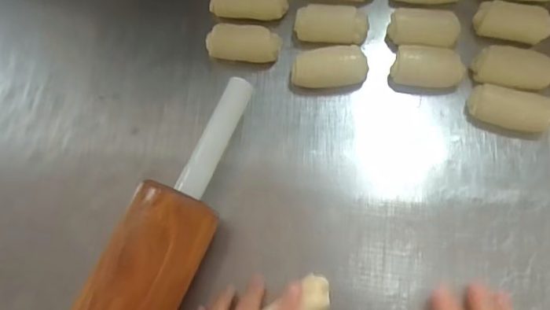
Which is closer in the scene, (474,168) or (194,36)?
(474,168)

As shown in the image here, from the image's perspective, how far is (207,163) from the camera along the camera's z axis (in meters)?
0.429

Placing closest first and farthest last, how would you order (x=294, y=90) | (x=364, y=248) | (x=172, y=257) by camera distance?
(x=172, y=257) < (x=364, y=248) < (x=294, y=90)

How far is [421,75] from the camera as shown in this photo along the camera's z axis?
0.461 metres

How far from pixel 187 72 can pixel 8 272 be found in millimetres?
263

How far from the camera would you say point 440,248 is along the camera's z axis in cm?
42.8

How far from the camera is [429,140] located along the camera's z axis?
46.0 centimetres

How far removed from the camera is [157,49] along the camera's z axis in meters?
0.506

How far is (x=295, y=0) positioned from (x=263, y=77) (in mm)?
94

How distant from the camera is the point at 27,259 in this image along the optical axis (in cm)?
45.2

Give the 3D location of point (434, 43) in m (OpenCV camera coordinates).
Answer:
(0.161, -0.112, 0.472)

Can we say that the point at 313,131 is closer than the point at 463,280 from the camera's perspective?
No

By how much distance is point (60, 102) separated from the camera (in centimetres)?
50.0

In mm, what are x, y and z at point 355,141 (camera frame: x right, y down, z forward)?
(80, -14, 468)

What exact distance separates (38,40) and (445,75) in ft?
1.421

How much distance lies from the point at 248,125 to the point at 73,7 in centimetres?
24.3

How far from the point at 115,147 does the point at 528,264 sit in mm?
408

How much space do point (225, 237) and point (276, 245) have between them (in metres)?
0.048

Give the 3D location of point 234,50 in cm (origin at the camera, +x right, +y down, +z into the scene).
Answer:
(-4.2, -10.7, 48.4)

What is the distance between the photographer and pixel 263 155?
46.8 centimetres

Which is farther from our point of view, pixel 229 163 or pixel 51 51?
pixel 51 51

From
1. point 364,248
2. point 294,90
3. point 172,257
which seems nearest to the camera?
point 172,257

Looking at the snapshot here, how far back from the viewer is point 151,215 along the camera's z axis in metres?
0.384
